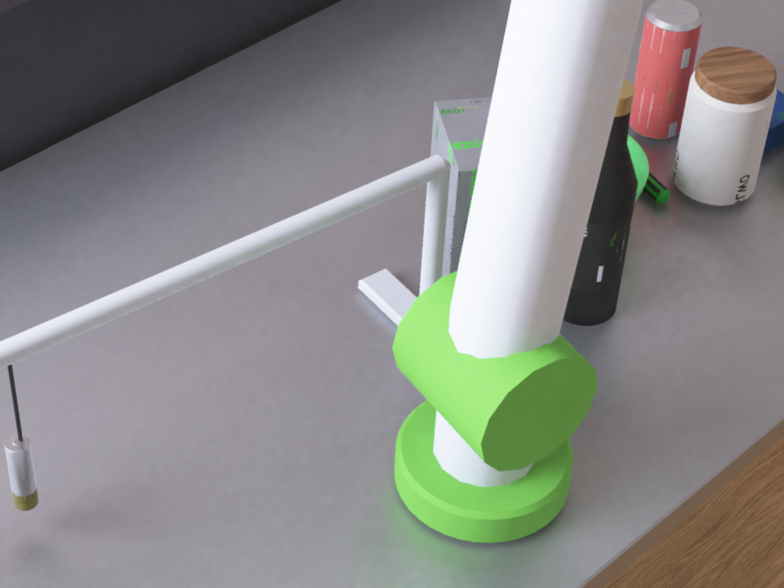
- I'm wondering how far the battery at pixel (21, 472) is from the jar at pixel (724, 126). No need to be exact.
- Around 2 feet.
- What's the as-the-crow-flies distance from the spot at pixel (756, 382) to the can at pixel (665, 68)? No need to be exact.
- Around 1 foot.
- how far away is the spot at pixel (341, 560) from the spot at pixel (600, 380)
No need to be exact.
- Around 1 foot.
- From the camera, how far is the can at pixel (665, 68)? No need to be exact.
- Around 5 feet.
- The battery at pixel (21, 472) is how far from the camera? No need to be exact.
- Around 4 feet.
